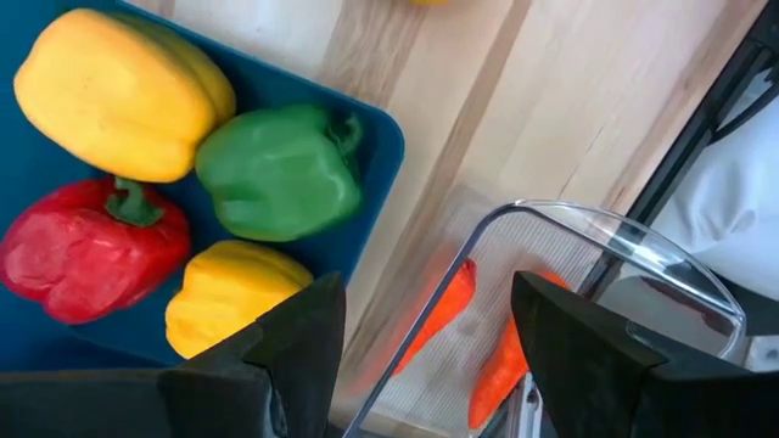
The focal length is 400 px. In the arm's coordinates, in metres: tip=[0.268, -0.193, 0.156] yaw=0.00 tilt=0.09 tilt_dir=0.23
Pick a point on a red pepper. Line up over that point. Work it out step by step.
Red pepper: at (85, 248)
Going straight down, the gripper lands at: (389, 172)
Error right in the picture: about -0.161 m
Error up in the picture: about -0.024 m
Picture right, in the arm's axes = (cos(yaw), sin(yaw)) = (cos(0.00), sin(0.00)) = (1.000, 0.000)
Picture up, in the arm's axes = (-sin(yaw), cos(yaw)) = (0.000, 1.000)
Move = error right * picture right + error up * picture up = -0.161 * (1.000, 0.000) + (-0.024) * (0.000, 1.000) = (-0.161, -0.024) m
Target = tip + move = (0.268, -0.193) + (-0.161, -0.024) = (0.107, -0.217) m
Distance to move = sqrt((-0.161)^2 + (-0.024)^2) = 0.163 m
Lined up before the move (within 0.02 m)? 0.163 >= 0.02, so no
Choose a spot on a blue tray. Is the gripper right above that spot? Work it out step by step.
Blue tray: at (377, 134)
Going straight down, the gripper lands at: (389, 172)
Error right in the picture: about -0.008 m
Error up in the picture: about 0.029 m
Picture right, in the arm's axes = (cos(yaw), sin(yaw)) = (cos(0.00), sin(0.00)) = (1.000, 0.000)
Picture up, in the arm's axes = (-sin(yaw), cos(yaw)) = (0.000, 1.000)
Move = error right * picture right + error up * picture up = -0.008 * (1.000, 0.000) + 0.029 * (0.000, 1.000) = (-0.008, 0.029) m
Target = tip + move = (0.268, -0.193) + (-0.008, 0.029) = (0.260, -0.164) m
Distance to move = sqrt((-0.008)^2 + 0.029^2) = 0.030 m
Lined up (within 0.02 m)? 0.030 >= 0.02, so no
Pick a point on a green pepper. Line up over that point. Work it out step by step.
Green pepper: at (280, 170)
Going straight down, the gripper lands at: (389, 172)
Error right in the picture: about -0.057 m
Error up in the picture: about 0.016 m
Picture right, in the arm's axes = (cos(yaw), sin(yaw)) = (cos(0.00), sin(0.00)) = (1.000, 0.000)
Picture up, in the arm's axes = (-sin(yaw), cos(yaw)) = (0.000, 1.000)
Move = error right * picture right + error up * picture up = -0.057 * (1.000, 0.000) + 0.016 * (0.000, 1.000) = (-0.057, 0.016) m
Target = tip + move = (0.268, -0.193) + (-0.057, 0.016) = (0.211, -0.177) m
Distance to move = sqrt((-0.057)^2 + 0.016^2) = 0.059 m
Lined up before the move (within 0.02 m)? 0.059 >= 0.02, so no
